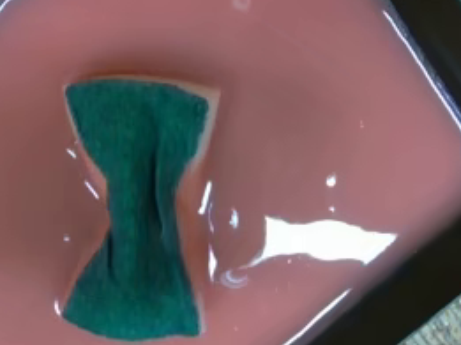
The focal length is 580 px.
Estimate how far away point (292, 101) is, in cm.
21.8
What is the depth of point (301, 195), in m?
0.225
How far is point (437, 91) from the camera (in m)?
0.223
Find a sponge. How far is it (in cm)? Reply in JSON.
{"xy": [138, 119], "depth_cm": 18.6}
